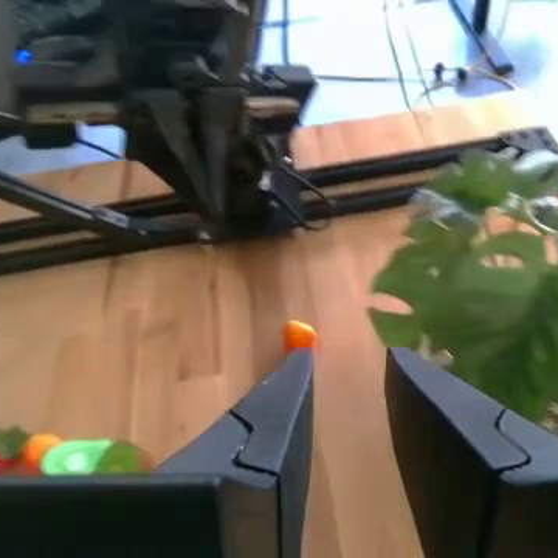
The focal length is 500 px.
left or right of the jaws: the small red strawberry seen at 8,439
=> left
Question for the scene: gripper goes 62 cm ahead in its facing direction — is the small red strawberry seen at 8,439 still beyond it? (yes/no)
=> no
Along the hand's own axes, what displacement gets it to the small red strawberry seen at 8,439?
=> 27.4 cm left; 22.9 cm down; 26.1 cm forward
